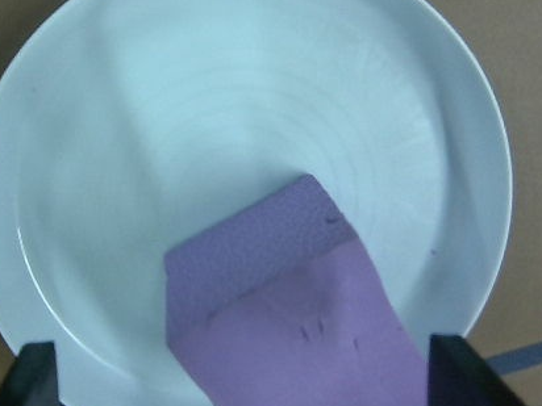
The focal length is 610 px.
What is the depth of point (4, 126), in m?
0.21
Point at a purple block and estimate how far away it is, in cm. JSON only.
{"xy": [296, 335], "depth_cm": 17.2}
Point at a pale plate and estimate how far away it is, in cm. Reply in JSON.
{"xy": [165, 145], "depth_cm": 21.9}
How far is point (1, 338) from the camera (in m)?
0.24
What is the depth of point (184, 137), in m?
0.22
